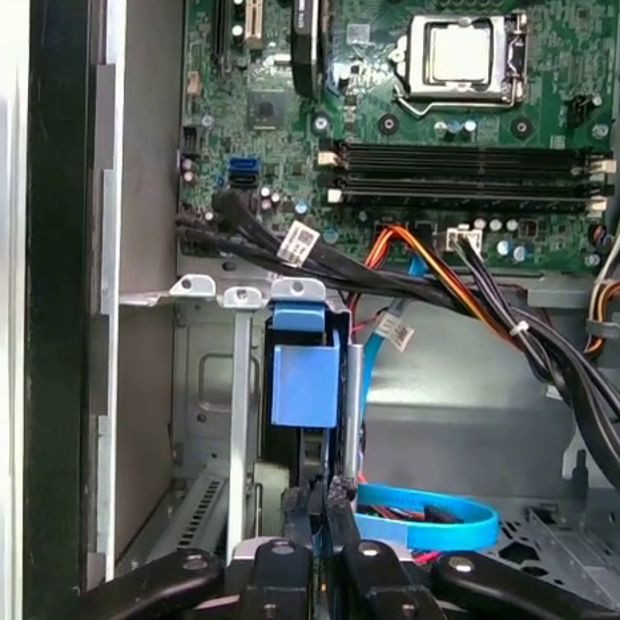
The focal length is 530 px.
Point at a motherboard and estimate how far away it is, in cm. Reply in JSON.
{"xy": [438, 108], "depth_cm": 29.8}
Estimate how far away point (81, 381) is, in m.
0.16
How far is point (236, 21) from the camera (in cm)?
30.1
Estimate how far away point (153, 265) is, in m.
0.26
